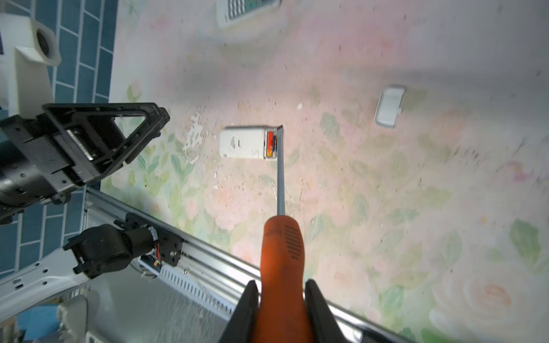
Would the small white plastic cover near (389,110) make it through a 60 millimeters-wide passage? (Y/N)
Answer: Y
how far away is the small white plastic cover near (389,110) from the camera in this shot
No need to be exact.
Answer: 0.30 meters
